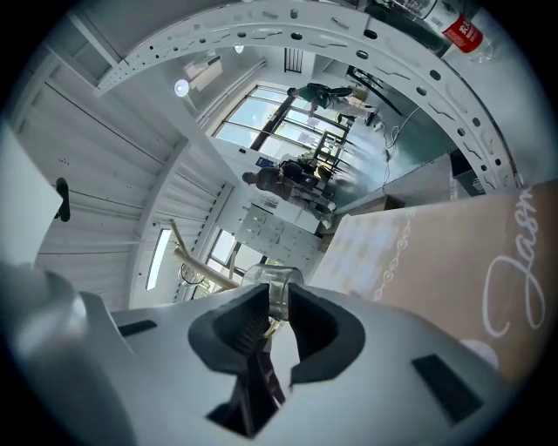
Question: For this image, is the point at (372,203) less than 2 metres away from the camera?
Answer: Yes.

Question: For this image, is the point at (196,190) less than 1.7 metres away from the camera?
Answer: No.

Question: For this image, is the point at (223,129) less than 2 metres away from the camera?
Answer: No.

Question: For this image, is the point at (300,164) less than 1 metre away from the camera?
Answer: No.

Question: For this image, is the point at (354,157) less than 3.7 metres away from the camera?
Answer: Yes.

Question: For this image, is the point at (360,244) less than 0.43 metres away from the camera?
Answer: Yes.

